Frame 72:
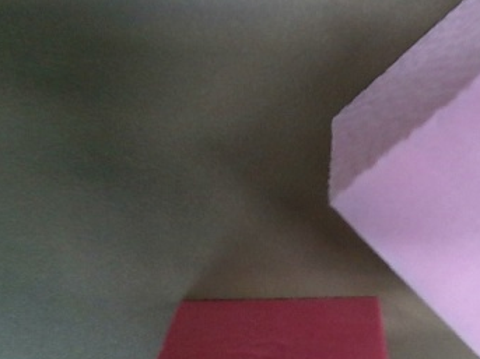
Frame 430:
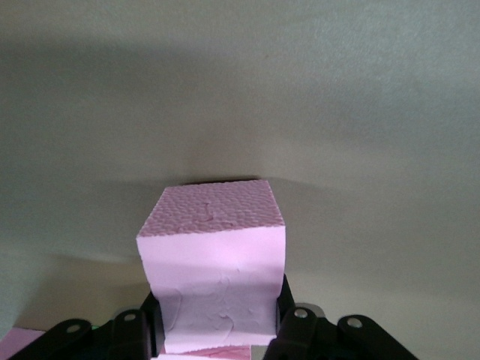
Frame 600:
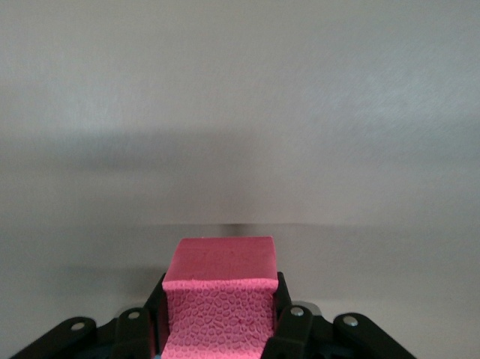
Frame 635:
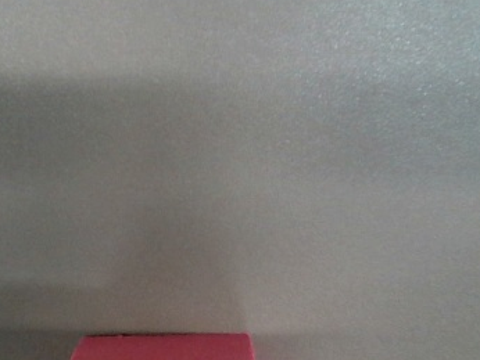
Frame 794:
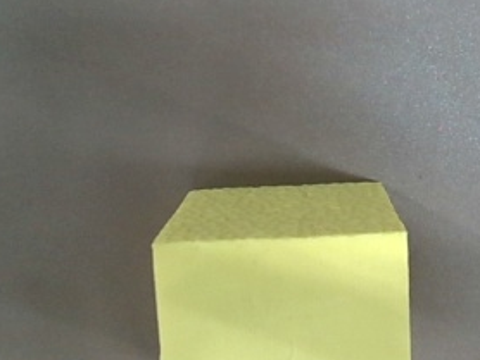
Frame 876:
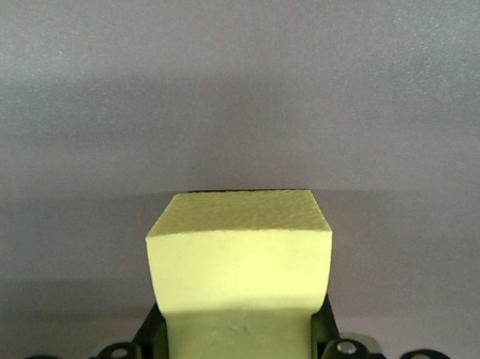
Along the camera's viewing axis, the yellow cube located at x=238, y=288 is 13.4 cm out.
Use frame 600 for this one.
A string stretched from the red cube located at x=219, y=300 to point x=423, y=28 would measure 21.5 cm.
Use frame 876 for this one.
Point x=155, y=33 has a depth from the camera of 17.9 cm.
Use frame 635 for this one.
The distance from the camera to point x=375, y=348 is 18.6 cm.
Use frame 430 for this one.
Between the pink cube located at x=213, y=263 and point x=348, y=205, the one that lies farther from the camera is point x=348, y=205.
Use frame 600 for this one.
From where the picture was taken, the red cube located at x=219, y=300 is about 13.8 cm away.
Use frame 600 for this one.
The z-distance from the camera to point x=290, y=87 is 20.6 cm.
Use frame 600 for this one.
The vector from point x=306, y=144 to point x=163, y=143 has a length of 10.7 cm.
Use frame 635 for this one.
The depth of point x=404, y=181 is 17.6 cm.
